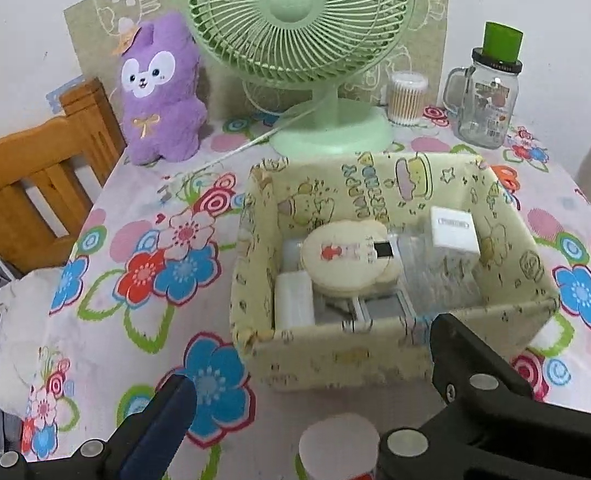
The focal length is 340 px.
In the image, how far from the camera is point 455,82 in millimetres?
412

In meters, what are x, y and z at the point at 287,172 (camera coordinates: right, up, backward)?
(-0.007, 0.054, -0.267)

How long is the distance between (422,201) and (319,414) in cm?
19.7

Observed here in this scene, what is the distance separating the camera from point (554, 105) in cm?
50.1

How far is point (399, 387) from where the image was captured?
225mm

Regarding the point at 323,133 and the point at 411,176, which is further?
the point at 323,133

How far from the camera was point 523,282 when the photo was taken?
19.1 cm

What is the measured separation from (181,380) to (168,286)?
0.234 meters

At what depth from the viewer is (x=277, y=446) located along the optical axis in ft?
0.679

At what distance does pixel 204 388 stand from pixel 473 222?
26.5 centimetres

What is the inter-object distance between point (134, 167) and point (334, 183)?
0.363 meters

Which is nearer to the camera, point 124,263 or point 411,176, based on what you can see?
point 411,176

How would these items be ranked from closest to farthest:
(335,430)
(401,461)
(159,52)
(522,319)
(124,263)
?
(401,461) → (522,319) → (335,430) → (124,263) → (159,52)

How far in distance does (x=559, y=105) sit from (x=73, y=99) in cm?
89.8

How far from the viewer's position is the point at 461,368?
0.076m

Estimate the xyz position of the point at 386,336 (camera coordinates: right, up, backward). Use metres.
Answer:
(0.045, -0.047, -0.157)

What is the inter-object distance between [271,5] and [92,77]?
0.382m

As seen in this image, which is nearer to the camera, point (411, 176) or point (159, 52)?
point (411, 176)

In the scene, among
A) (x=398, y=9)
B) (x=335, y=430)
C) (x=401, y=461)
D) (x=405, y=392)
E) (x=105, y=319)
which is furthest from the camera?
(x=105, y=319)

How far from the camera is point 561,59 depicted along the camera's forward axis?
1.396 feet

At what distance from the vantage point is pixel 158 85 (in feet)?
1.321

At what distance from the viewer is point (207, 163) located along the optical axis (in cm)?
45.5

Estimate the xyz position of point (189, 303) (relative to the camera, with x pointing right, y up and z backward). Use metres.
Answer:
(-0.099, -0.057, -0.300)
